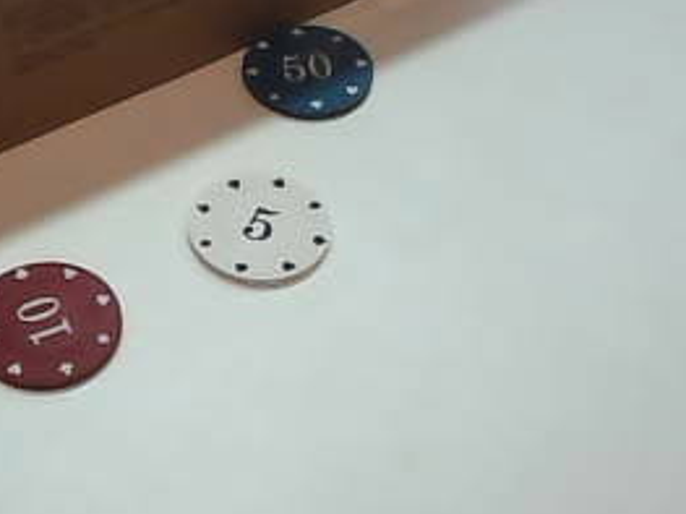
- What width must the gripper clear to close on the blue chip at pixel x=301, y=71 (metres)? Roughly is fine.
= 0.04
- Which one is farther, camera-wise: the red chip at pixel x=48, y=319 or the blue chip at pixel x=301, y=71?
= blue chip
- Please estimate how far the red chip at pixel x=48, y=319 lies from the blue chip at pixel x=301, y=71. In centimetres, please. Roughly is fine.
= 11
